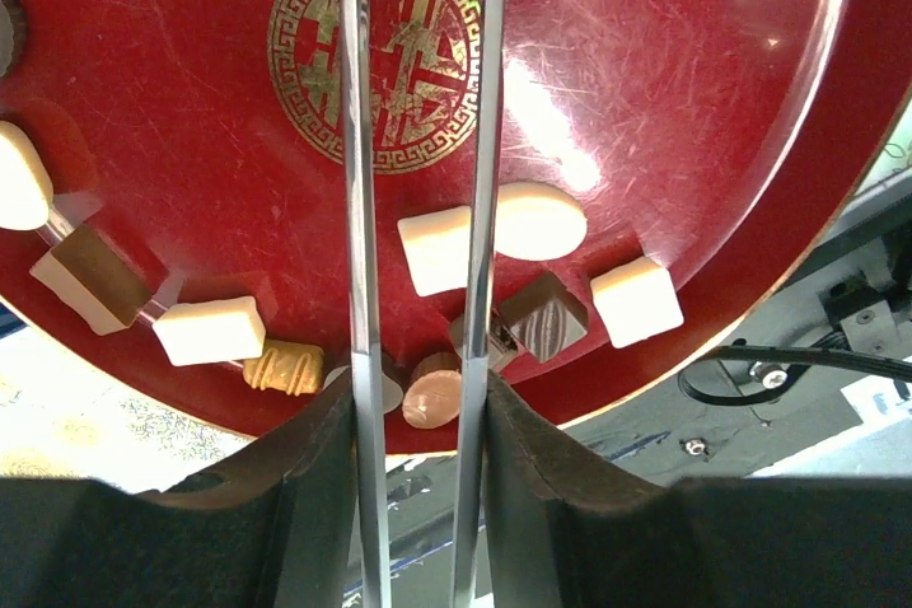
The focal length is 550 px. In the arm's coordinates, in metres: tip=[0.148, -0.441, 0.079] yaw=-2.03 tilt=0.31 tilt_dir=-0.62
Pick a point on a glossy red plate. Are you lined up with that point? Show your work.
Glossy red plate: at (702, 108)
Going straight down, the gripper lands at: (416, 281)
Gap right in the image ≈ 0.095 m
Gap up in the image ≈ 0.057 m
Image right, in the arm's axes = (cos(yaw), sin(yaw)) = (cos(-2.03), sin(-2.03)) = (-0.443, -0.896)
Image up, in the arm's axes = (-sin(yaw), cos(yaw)) = (0.896, -0.443)
Move = gap right × image right + gap up × image up = 0.095 × (-0.443, -0.896) + 0.057 × (0.896, -0.443) = (0.009, -0.110) m
New position = tip + move = (0.148, -0.441) + (0.009, -0.110) = (0.157, -0.551) m
Distance to move = √(0.009² + (-0.110)²) = 0.110 m
Lined up (within 0.02 m)? 0.110 ≥ 0.02, so no
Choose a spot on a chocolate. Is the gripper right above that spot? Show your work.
Chocolate: at (545, 314)
Going straight down, the gripper lands at: (416, 281)
Gap right in the image ≈ 0.048 m
Gap up in the image ≈ -0.014 m
Image right, in the arm's axes = (cos(yaw), sin(yaw)) = (cos(-2.03), sin(-2.03)) = (-0.443, -0.896)
Image up, in the arm's axes = (-sin(yaw), cos(yaw)) = (0.896, -0.443)
Move = gap right × image right + gap up × image up = 0.048 × (-0.443, -0.896) + (-0.014) × (0.896, -0.443) = (-0.034, -0.037) m
New position = tip + move = (0.148, -0.441) + (-0.034, -0.037) = (0.114, -0.478) m
Distance to move = √((-0.034)² + (-0.037)²) = 0.050 m
Lined up (within 0.02 m)? 0.050 ≥ 0.02, so no
